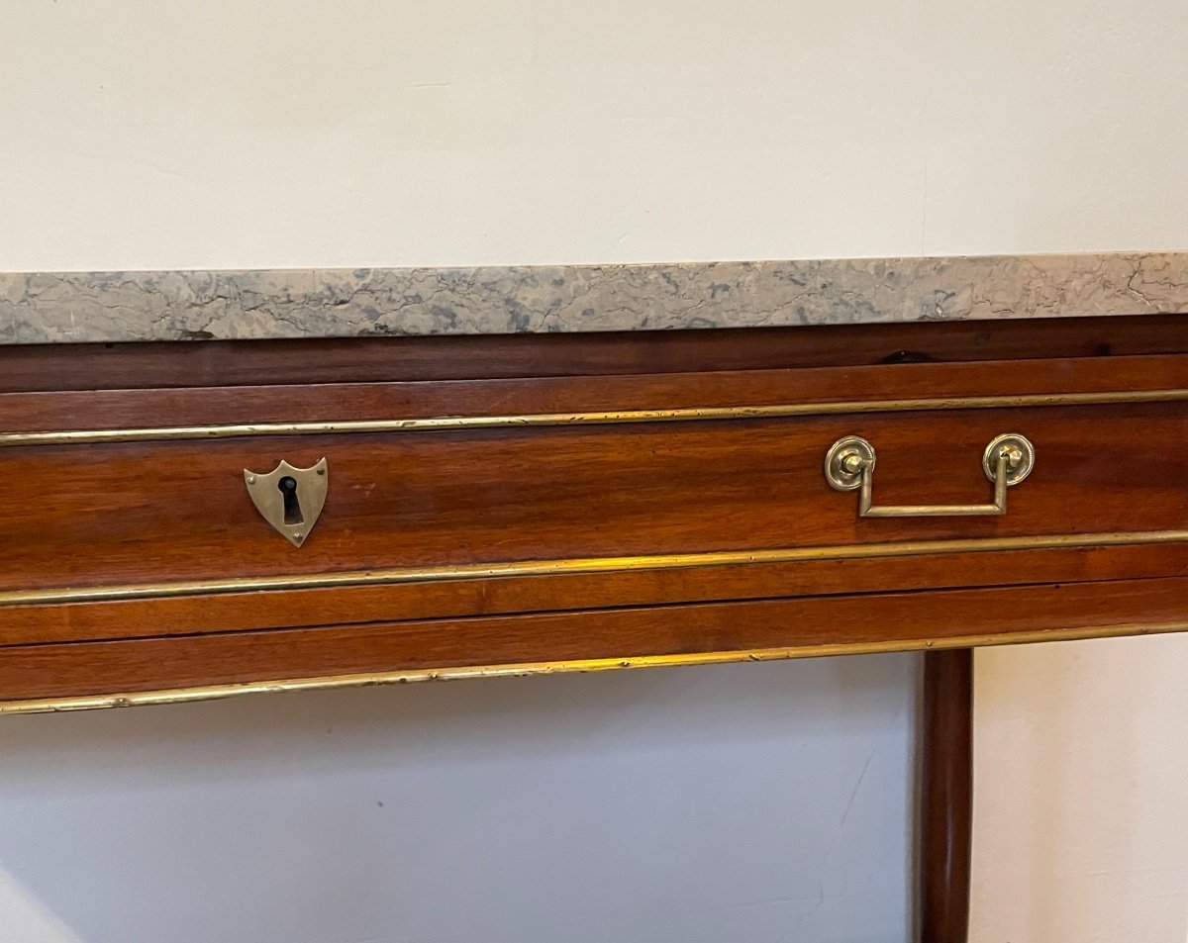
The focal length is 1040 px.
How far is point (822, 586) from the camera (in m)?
0.551
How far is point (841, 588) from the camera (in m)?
0.552
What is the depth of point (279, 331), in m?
0.482
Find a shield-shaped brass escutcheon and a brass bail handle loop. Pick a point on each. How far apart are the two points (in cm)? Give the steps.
Shield-shaped brass escutcheon: at (290, 498), depth ≈ 51.1 cm
Brass bail handle loop: at (993, 463), depth ≈ 54.5 cm
Difference across the image ≈ 36.0 cm
Depth difference = 54.5 − 51.1 = 3.4 cm
Total distance = √(difference across the image² + depth difference²) = √(36.0² + 3.4²) = 36.2 cm
